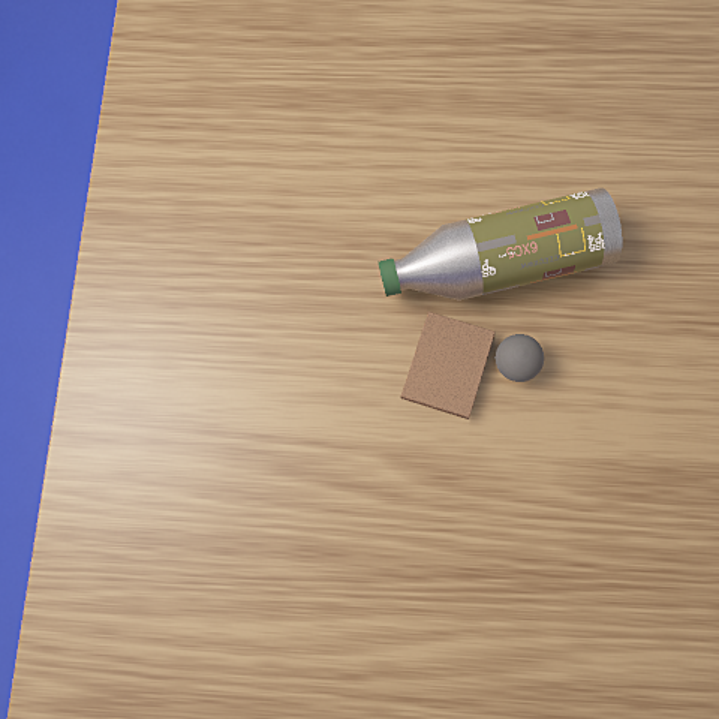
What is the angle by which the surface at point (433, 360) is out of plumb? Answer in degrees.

90°

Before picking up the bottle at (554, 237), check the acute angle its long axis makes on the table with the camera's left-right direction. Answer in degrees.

13°

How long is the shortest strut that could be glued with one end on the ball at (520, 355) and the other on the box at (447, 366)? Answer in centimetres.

0.6 cm

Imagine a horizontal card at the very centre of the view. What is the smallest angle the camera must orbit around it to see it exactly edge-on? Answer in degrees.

77°

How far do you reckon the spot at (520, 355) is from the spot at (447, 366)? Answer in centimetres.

6.3 cm

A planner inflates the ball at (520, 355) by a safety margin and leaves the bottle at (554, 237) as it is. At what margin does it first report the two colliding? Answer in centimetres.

3.9 cm

